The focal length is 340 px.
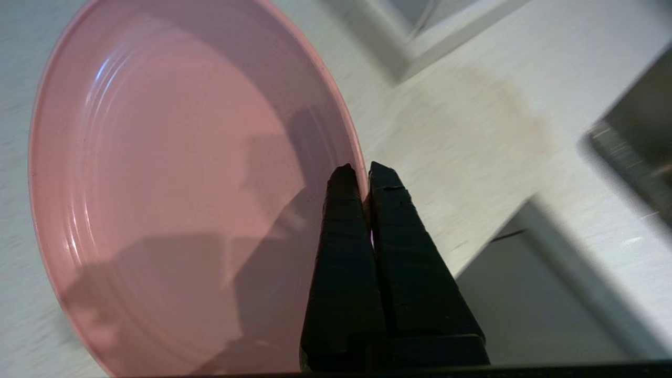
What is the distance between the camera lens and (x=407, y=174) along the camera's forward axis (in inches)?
12.47

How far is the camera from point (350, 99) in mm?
327

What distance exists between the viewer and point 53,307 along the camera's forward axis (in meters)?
0.222

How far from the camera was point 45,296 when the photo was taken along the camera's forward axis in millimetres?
223
